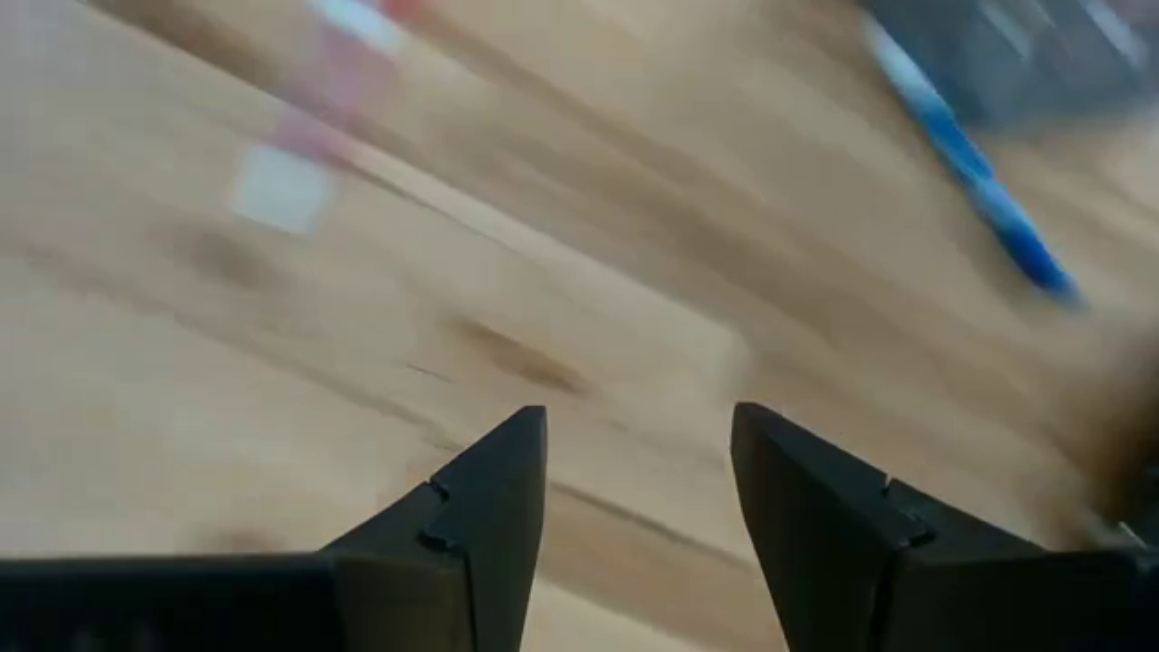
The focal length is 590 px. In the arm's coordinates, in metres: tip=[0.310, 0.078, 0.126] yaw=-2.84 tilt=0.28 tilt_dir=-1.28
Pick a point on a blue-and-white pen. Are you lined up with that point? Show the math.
Blue-and-white pen: pixel (996, 205)
Where the gripper would land: (612, 344)
Gap right in the image ≈ 0.169 m
Gap up in the image ≈ 0.062 m
Image right, in the arm's axes = (cos(yaw), sin(yaw)) = (cos(-2.84), sin(-2.84)) = (-0.955, -0.297)
Image up, in the arm's axes = (-sin(yaw), cos(yaw)) = (0.297, -0.955)
Move = gap right × image right + gap up × image up = 0.169 × (-0.955, -0.297) + 0.062 × (0.297, -0.955) = (-0.143, -0.109) m
New position = tip + move = (0.310, 0.078) + (-0.143, -0.109) = (0.167, -0.031) m
Distance to move = √((-0.143)² + (-0.109)²) = 0.180 m
Lined up (within 0.02 m)? 0.180 ≥ 0.02, so no
